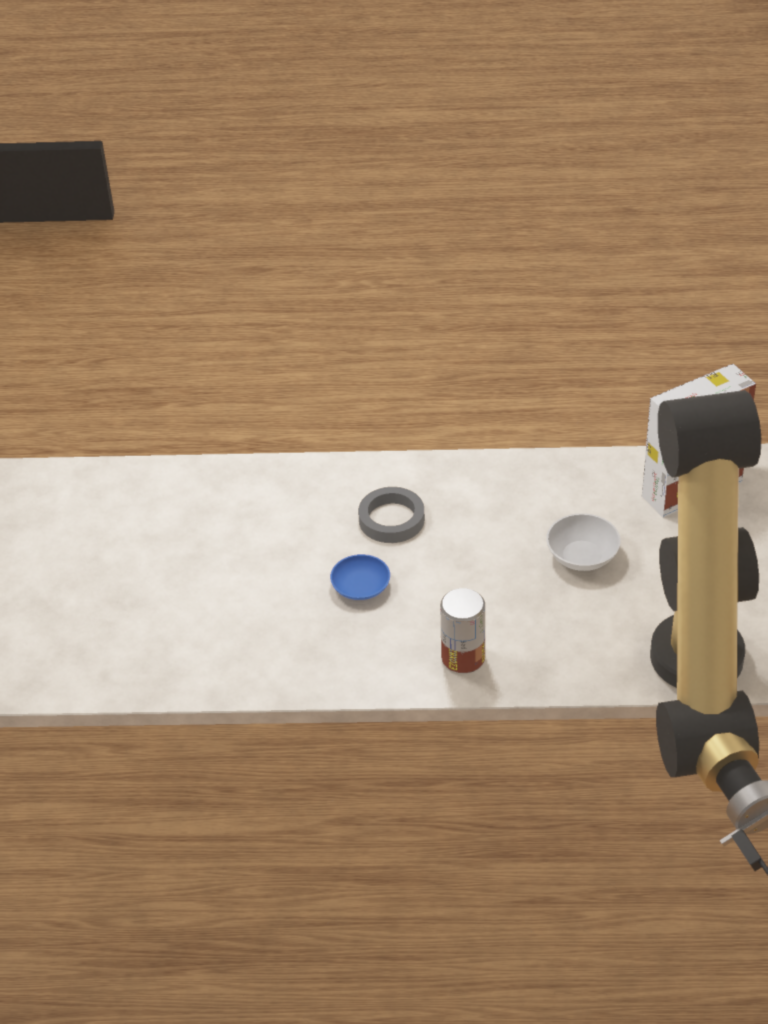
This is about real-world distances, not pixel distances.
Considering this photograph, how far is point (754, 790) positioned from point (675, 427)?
485 millimetres

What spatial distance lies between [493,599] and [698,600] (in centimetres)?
43.5

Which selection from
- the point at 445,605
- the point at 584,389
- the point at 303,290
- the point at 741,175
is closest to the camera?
the point at 445,605

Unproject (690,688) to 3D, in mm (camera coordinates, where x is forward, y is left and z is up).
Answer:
(2343, -413, -238)

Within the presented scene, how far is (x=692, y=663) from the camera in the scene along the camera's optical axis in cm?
233.9

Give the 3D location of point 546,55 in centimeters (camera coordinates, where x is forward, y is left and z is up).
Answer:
(509.0, -47.6, 133.8)

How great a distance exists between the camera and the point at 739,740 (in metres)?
2.319

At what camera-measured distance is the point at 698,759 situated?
2.327m

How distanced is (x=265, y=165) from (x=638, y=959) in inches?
101.65

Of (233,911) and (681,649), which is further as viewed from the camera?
(233,911)

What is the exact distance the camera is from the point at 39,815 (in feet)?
10.464

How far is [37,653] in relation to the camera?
2.640 metres

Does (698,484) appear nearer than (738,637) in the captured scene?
Yes

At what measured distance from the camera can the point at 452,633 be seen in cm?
251.9

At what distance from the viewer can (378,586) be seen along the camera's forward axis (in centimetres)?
270.7

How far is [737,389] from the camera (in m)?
2.697

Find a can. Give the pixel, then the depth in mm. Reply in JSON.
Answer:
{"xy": [463, 630], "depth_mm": 2508}

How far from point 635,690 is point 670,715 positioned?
21.1 centimetres
